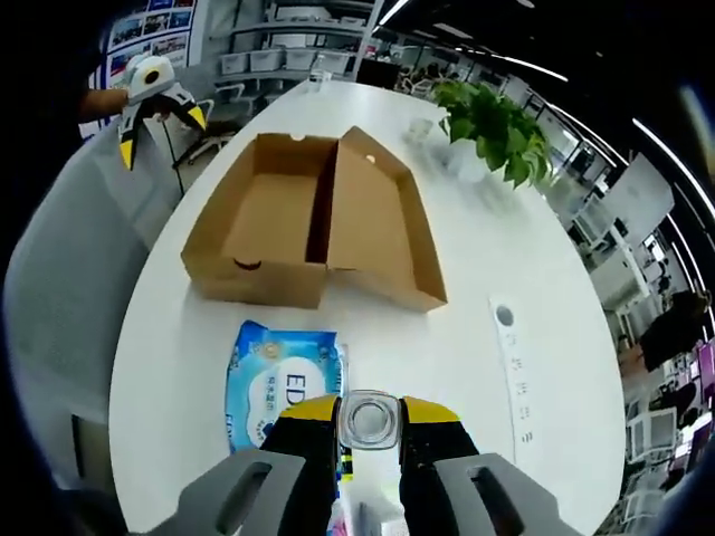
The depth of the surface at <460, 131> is 0.418m.
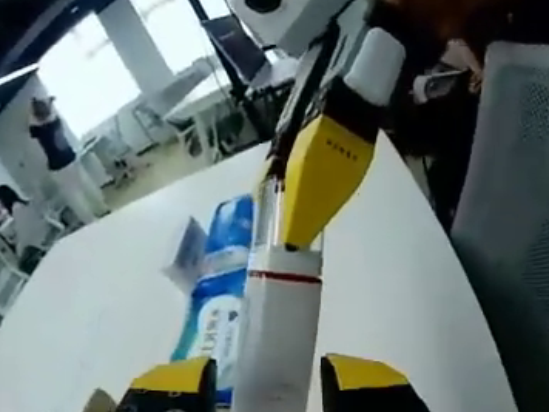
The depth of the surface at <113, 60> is 4.490m.
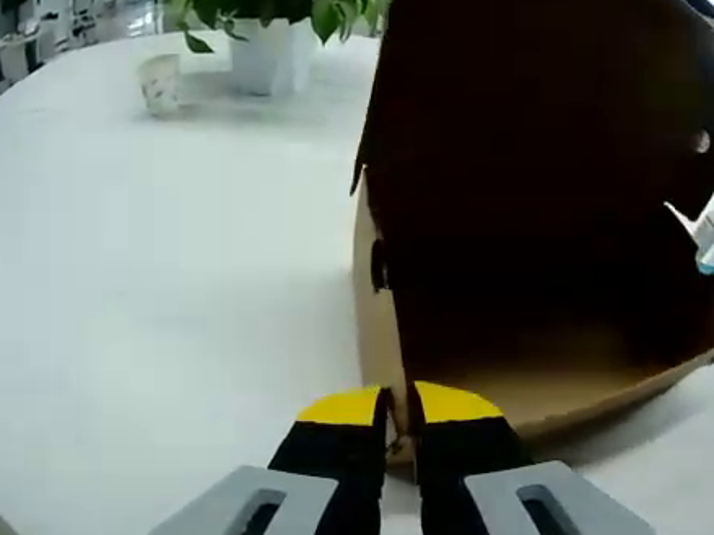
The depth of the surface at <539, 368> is 0.196m.
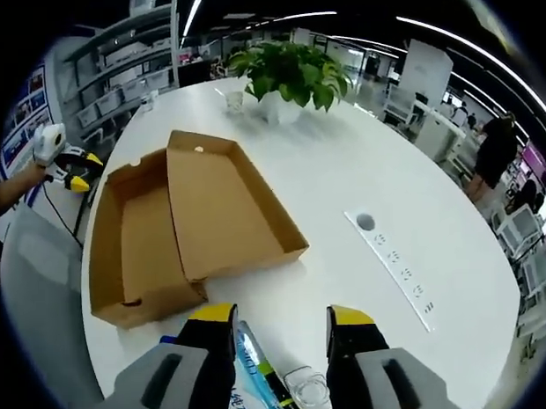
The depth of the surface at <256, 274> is 0.258m.
